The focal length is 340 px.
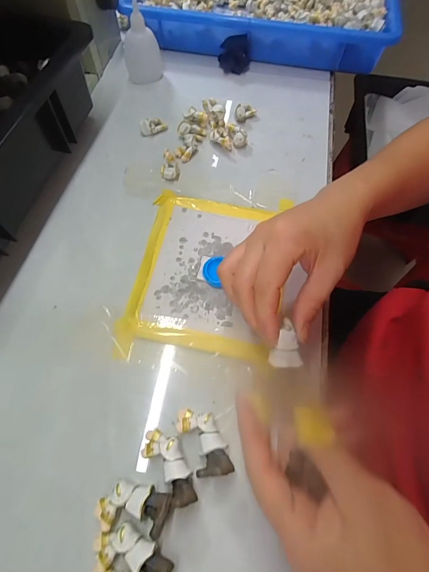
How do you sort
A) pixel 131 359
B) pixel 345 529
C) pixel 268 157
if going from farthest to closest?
pixel 268 157 > pixel 131 359 > pixel 345 529

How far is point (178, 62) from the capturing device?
441mm

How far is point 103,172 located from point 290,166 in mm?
211

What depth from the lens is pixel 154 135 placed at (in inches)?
15.17

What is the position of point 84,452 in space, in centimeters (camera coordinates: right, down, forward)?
(-9.9, 12.1, 27.9)

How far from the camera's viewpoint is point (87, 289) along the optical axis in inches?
12.45

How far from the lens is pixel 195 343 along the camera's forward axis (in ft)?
0.983

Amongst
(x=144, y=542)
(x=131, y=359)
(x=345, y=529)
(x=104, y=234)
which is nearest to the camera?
(x=345, y=529)

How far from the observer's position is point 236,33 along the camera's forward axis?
401mm

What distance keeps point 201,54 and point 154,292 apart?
0.364 metres

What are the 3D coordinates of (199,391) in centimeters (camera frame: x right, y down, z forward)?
(-1.3, 8.0, 29.1)

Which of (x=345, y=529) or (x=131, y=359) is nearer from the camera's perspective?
(x=345, y=529)

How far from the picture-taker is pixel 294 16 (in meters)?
0.468

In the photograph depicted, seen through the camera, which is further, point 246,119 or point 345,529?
point 246,119

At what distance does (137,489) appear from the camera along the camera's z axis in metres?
0.253

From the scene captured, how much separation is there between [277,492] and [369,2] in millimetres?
560

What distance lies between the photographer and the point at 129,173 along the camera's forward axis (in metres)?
0.368

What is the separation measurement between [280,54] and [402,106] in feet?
1.293

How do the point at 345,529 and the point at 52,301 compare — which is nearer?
the point at 345,529

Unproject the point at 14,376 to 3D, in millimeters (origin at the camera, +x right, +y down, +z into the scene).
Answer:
(-166, 71, 292)

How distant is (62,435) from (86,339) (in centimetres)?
7.2

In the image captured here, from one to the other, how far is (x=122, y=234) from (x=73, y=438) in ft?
0.587

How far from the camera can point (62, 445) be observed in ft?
0.926
